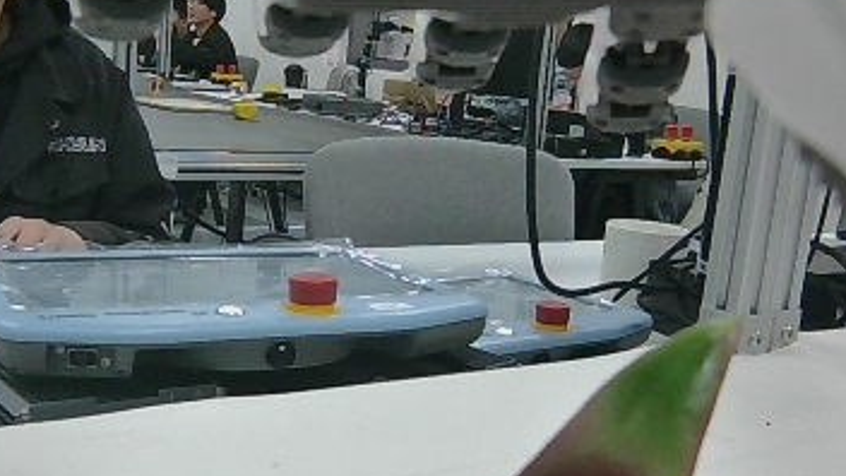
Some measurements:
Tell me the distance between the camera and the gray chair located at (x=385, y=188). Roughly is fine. Around 1494 millimetres
